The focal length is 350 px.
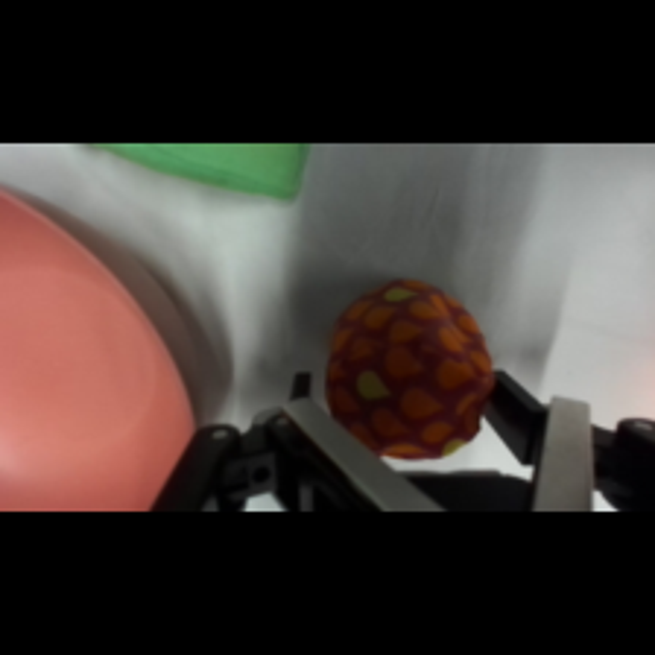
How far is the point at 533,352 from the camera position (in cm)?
17.2

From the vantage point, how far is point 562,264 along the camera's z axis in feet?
0.527

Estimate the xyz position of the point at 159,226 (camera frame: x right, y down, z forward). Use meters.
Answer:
(-0.073, -0.046, 0.153)

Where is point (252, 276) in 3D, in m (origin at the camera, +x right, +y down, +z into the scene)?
(-0.034, -0.025, 0.159)

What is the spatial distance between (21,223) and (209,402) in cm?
10.3

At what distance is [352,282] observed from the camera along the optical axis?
0.161 metres

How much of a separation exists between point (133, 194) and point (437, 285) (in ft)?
0.452

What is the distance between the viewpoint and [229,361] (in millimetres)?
170

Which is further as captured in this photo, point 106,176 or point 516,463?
point 516,463

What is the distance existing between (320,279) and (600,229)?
0.126m

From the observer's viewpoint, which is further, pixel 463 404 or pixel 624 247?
pixel 624 247

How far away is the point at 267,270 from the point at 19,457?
0.527 feet

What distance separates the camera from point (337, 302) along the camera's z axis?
163 mm

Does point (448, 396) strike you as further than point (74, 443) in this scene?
No

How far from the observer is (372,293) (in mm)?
142

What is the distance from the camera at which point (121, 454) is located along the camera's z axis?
18.0 centimetres

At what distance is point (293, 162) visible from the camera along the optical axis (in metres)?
0.134

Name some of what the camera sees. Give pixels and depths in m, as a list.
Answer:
- red ball [410,366]: 0.121 m
- pinkish-red bowl [80,381]: 0.172 m
